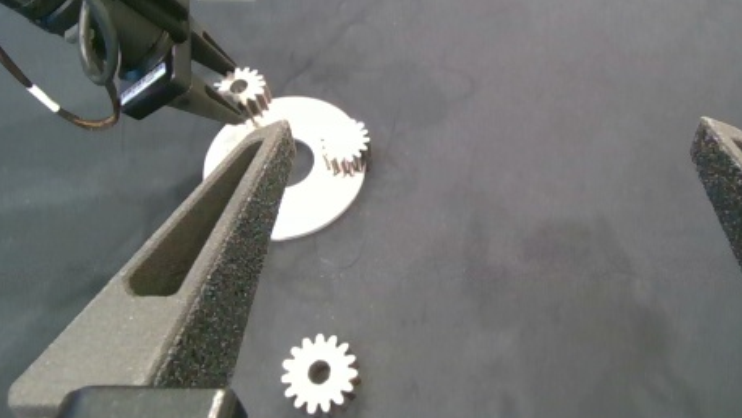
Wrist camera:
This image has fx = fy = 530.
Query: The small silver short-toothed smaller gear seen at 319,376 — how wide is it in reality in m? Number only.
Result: 0.051
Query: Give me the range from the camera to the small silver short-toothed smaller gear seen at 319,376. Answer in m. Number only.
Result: 0.369
